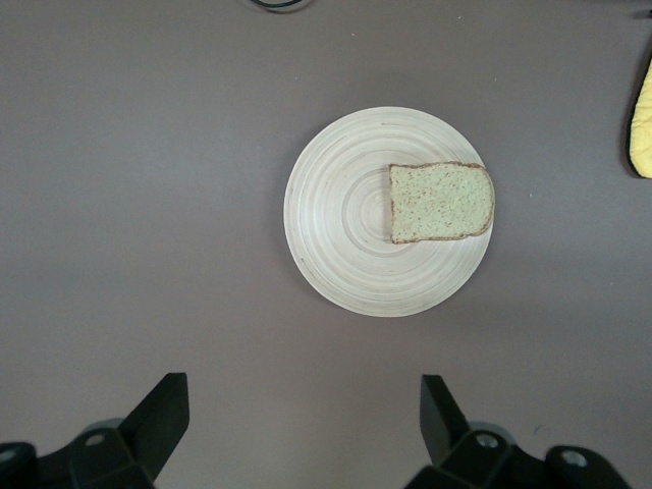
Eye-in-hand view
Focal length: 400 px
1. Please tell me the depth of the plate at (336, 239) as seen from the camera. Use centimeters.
Looks like 60.2 centimeters.
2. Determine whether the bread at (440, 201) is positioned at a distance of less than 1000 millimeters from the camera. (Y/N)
Y
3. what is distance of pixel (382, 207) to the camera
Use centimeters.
Estimated at 60.0 centimeters.
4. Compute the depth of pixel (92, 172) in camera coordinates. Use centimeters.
I'd say 61.8 centimeters.
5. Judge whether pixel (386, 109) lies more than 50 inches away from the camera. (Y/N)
N
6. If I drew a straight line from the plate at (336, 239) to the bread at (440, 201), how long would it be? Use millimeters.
Best guess: 162 millimeters.
